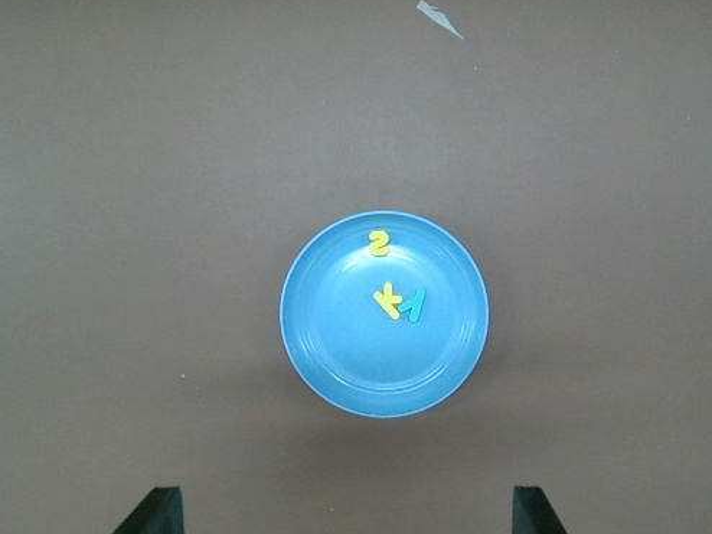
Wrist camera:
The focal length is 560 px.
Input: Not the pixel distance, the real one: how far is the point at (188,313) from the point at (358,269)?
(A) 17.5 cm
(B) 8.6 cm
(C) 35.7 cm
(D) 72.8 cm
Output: A
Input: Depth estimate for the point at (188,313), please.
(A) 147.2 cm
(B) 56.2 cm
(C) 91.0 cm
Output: B
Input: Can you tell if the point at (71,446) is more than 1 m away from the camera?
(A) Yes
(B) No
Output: B
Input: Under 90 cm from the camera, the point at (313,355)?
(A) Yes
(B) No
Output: A
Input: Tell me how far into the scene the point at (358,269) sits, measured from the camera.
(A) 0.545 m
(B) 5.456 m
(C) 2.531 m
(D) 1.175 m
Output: A
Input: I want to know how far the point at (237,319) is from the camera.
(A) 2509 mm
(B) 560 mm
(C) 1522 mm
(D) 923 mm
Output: B
